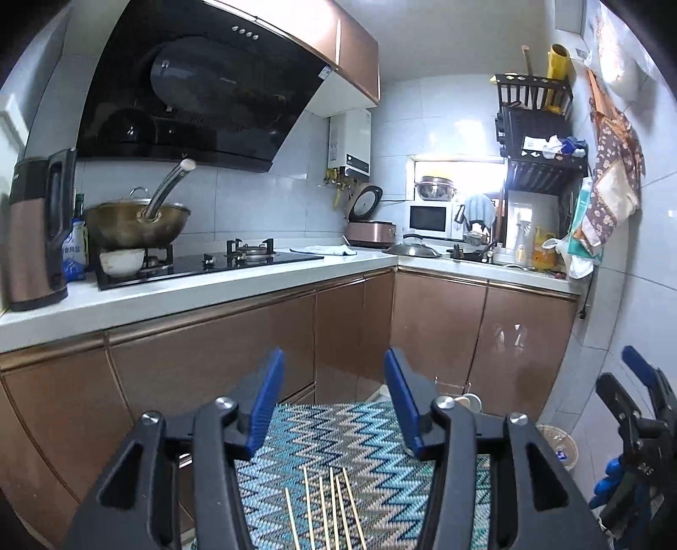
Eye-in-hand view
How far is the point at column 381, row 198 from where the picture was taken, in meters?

It's about 1.748m away.

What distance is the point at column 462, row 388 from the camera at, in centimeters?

109.7cm, roughly.

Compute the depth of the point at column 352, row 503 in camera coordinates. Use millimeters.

Depth: 332mm.

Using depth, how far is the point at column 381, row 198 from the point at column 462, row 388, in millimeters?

The distance is about 1331mm.

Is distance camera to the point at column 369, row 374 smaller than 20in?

no

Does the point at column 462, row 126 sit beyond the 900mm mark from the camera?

yes

